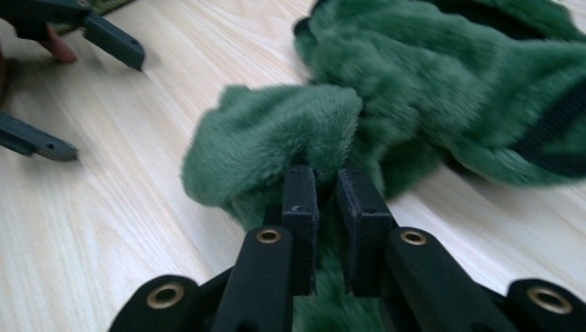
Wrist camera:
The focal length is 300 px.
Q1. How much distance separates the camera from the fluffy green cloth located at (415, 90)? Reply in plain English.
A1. The distance between the lens and the fluffy green cloth located at (415, 90) is 12.7 cm.

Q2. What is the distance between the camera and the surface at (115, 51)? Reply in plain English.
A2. The distance between the lens and the surface at (115, 51) is 21.4 cm.

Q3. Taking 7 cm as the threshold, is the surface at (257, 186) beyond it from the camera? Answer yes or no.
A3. Yes

